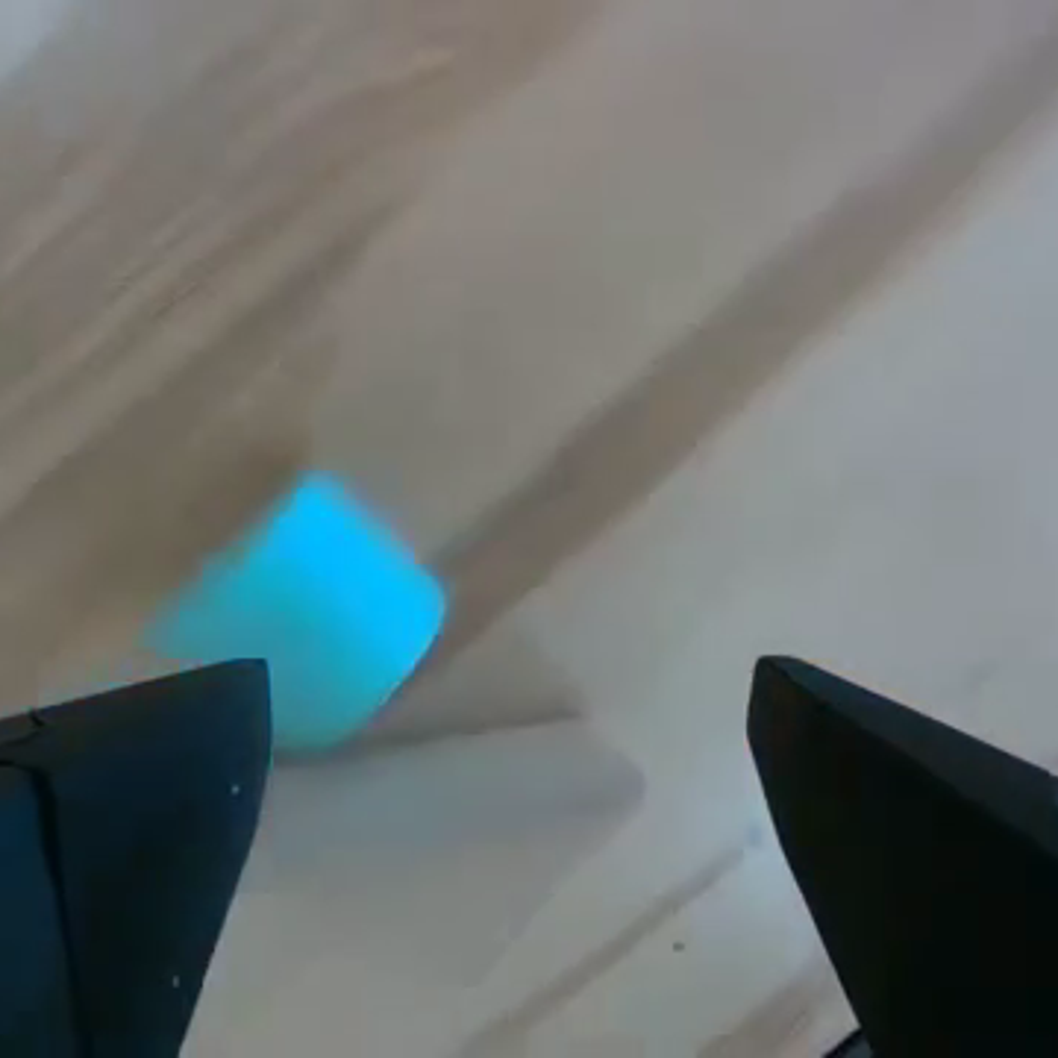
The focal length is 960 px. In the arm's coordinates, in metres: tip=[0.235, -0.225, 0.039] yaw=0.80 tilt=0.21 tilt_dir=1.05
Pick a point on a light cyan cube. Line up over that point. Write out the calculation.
Light cyan cube: pixel (312, 612)
Going straight down, the gripper lands at: (434, 580)
Error right in the picture ≈ -0.020 m
Error up in the picture ≈ -0.001 m
Picture right, in the arm's axes = (cos(yaw), sin(yaw)) = (cos(0.80), sin(0.80)) = (0.697, 0.717)
Picture up, in the arm's axes = (-sin(yaw), cos(yaw)) = (-0.717, 0.697)
Move = error right · picture right + error up · picture up = -0.020 · (0.697, 0.717) + (-0.001) · (-0.717, 0.697) = (-0.013, -0.015) m
New position = tip + move = (0.235, -0.225) + (-0.013, -0.015) = (0.222, -0.240) m
Distance to move = √((-0.013)² + (-0.015)²) = 0.01985 m
Lined up before moving (within 0.02 m)? 0.01985 < 0.02, so yes
